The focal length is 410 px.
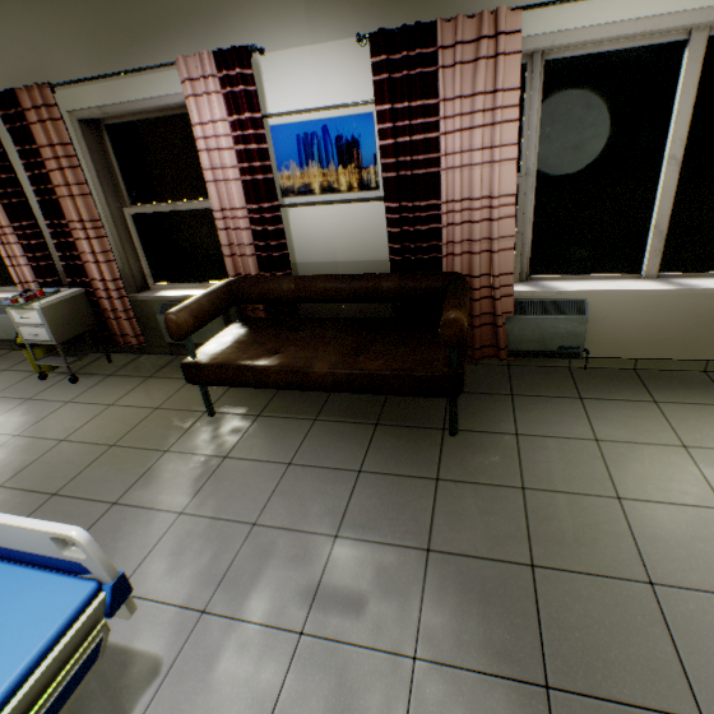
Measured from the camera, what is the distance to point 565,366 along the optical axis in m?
3.52

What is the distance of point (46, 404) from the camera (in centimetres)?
397

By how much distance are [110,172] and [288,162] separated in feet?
6.26

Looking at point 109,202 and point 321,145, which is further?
point 109,202

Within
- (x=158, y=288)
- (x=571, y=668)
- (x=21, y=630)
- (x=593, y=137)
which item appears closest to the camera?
(x=21, y=630)

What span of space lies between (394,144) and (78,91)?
9.42ft

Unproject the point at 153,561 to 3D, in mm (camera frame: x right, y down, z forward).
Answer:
(-1090, 1095, 2273)

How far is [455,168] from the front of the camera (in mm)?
2872

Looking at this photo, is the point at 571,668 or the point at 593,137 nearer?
the point at 571,668

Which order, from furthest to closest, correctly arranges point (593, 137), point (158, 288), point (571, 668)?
point (158, 288), point (593, 137), point (571, 668)

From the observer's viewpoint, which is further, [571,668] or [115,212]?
[115,212]

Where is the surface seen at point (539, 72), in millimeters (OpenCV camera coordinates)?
(1284, -1999, 2744)

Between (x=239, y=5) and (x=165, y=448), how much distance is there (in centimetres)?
331

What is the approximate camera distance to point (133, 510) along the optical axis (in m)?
2.62

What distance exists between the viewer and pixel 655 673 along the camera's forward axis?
61.3 inches

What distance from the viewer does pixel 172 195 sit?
3.96 meters

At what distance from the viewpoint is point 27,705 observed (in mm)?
1291

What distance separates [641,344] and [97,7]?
5.13 metres

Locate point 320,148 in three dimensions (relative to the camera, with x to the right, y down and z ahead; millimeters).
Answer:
(-287, -1676, 3216)

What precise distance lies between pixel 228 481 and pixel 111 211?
3016 millimetres

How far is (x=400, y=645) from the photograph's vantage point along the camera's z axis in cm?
176

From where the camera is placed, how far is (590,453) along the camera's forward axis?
2.59 metres

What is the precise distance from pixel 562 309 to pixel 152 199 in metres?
3.95
